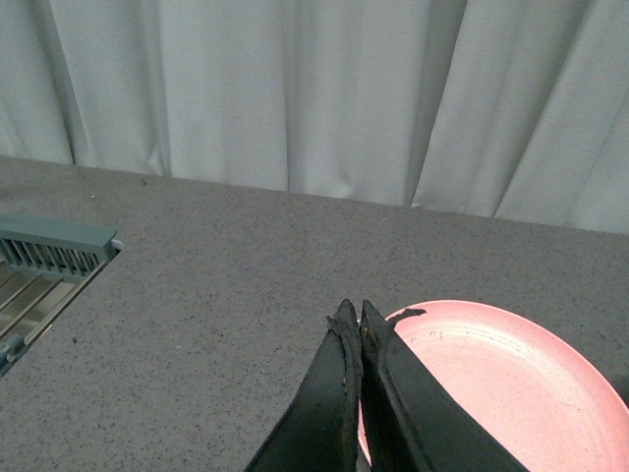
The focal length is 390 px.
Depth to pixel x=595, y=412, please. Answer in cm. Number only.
32.8
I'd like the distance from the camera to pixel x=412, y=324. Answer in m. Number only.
0.394
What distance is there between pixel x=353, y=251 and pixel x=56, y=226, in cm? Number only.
41.6
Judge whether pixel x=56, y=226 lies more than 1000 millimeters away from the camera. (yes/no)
No
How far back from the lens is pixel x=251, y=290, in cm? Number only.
45.8
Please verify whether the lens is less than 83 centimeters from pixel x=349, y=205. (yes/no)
Yes
